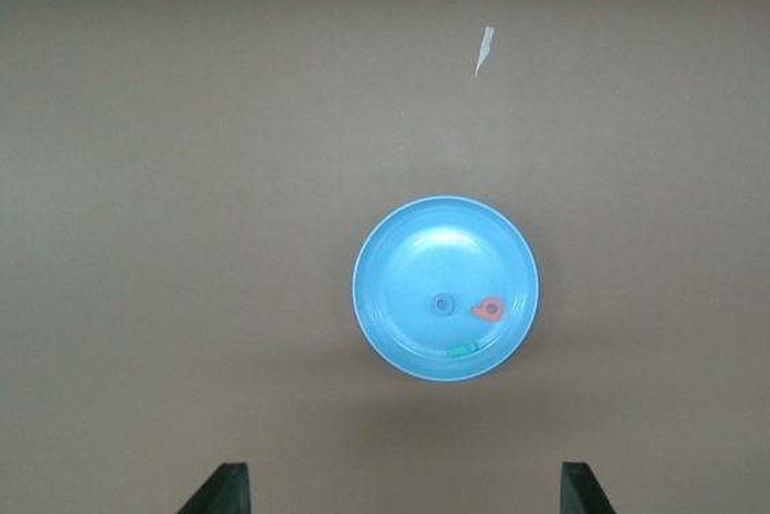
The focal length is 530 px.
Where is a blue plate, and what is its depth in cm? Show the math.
Position in the image: (446, 278)
Endpoints: (353, 289), (537, 289)
Span in pixels = 537 - 353 = 184 px
Real span: about 19.6 cm
Distance from the camera = focal length * real span / span in pixels = 530 * 19.6 / 184 = 56.5 cm
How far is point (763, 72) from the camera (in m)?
0.563
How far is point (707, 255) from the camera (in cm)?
57.9
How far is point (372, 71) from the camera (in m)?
0.568
